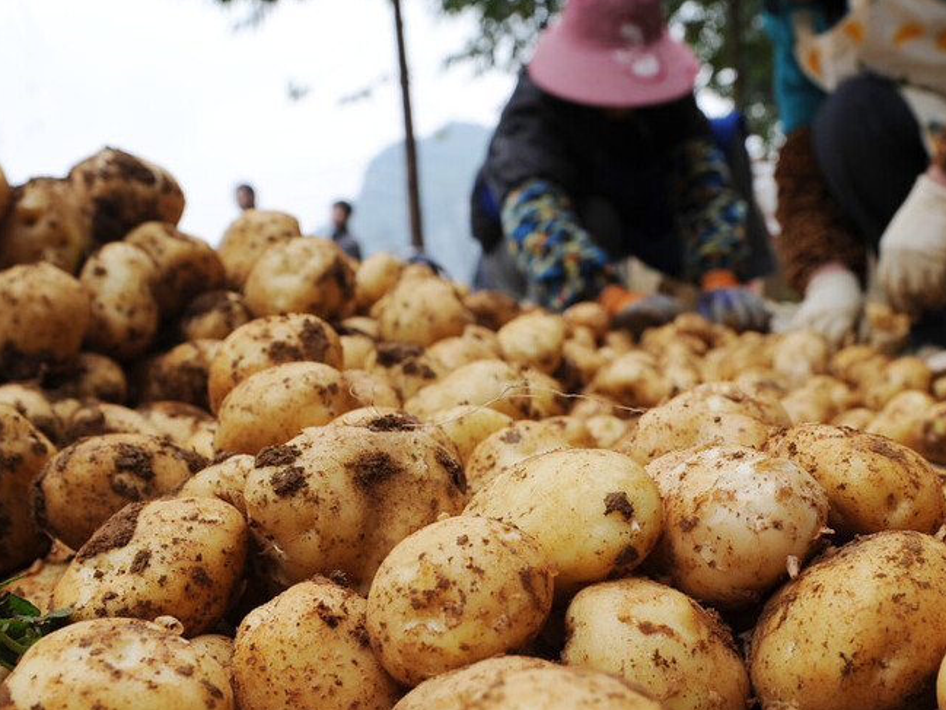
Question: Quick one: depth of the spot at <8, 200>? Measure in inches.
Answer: Depth: 43.4 in.

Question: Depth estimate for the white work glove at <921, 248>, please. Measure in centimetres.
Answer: Estimated at 151.6 cm.

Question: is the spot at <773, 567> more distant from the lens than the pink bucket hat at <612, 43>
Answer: No.

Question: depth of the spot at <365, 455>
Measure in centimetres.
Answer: Maybe 77.5 cm.

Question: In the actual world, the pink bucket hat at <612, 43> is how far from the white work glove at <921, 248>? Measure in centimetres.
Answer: Estimated: 72.1 cm.

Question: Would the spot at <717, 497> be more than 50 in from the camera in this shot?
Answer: No.

